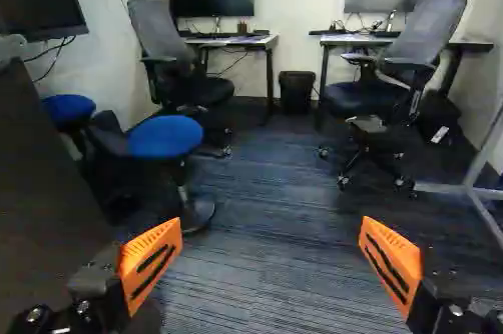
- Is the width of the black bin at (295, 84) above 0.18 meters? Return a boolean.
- True
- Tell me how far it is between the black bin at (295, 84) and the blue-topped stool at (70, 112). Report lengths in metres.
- 1.84 meters
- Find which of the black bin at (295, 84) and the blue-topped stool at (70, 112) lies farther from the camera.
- The black bin
